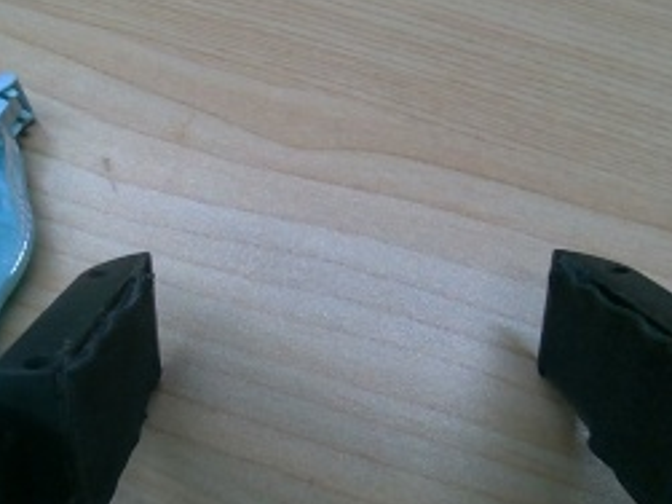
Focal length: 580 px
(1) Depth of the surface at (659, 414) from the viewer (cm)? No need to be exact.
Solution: about 7 cm
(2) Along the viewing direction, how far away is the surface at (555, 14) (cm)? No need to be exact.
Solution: about 16 cm
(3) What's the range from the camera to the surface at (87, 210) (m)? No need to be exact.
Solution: about 0.12 m
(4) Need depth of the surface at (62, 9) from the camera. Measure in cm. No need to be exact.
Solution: about 15 cm
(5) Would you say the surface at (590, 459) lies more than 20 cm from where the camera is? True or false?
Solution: false
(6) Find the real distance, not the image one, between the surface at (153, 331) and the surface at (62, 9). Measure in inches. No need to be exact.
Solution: about 4 in
